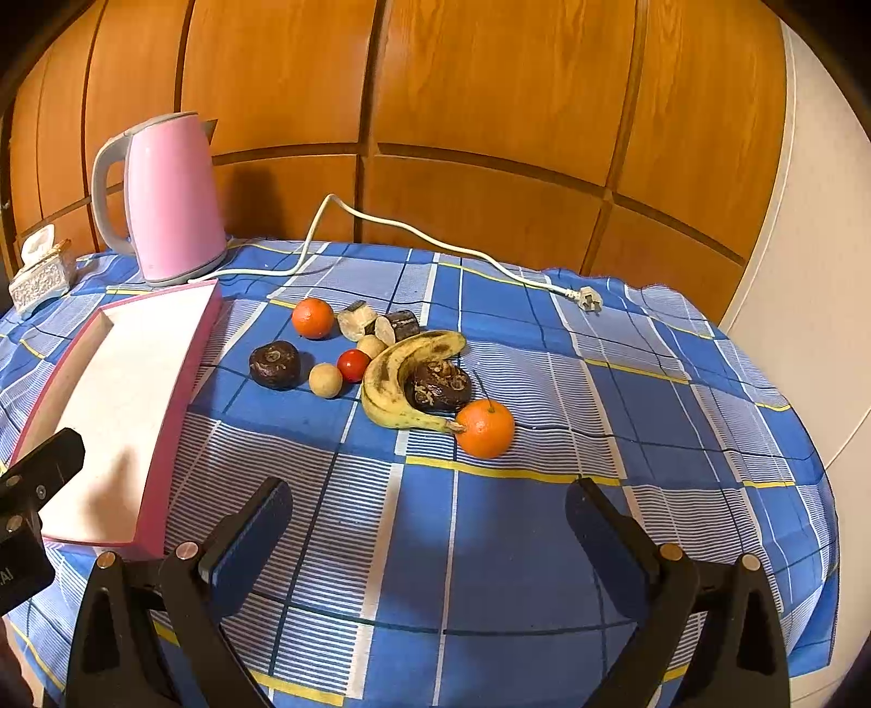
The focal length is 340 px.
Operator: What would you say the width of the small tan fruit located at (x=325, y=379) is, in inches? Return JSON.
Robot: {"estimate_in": 1.0}
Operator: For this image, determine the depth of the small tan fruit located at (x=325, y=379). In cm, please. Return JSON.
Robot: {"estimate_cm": 23.7}
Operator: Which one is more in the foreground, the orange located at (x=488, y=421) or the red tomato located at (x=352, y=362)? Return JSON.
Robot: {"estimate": "orange"}
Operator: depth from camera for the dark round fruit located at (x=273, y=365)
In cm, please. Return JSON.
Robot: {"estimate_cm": 23.3}
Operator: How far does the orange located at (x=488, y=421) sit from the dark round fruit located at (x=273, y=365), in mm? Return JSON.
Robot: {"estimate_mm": 161}
